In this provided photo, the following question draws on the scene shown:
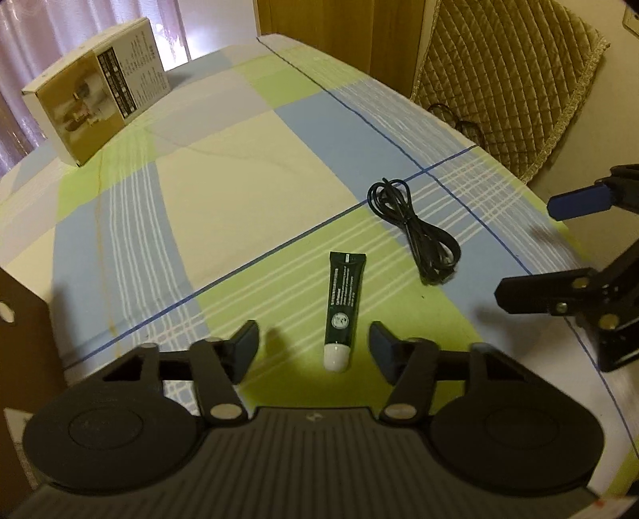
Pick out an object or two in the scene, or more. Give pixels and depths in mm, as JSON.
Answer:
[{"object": "checked cloth", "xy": [224, 192], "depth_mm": 251}, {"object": "dark green tube", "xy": [342, 311], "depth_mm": 180}]

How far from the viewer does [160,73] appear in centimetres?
33.7

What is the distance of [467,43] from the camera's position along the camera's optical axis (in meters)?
0.517

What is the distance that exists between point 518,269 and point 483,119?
0.594 metres

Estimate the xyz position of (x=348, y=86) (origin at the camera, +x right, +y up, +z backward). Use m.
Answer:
(0.045, 0.220, -0.344)

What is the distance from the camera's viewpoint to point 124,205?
251mm

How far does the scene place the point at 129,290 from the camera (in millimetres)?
204

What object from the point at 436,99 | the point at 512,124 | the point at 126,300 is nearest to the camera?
the point at 126,300

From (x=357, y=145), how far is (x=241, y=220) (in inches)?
5.35

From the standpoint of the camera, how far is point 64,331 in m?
0.182

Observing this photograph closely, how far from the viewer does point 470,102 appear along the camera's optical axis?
60.9 cm

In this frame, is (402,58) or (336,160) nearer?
(336,160)

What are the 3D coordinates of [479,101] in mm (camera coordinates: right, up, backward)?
(410, 380, -583)

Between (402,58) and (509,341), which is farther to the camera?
(402,58)

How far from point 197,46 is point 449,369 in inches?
56.22

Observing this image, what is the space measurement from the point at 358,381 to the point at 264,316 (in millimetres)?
74

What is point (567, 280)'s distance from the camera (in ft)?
0.292

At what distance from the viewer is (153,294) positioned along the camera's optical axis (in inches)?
7.93
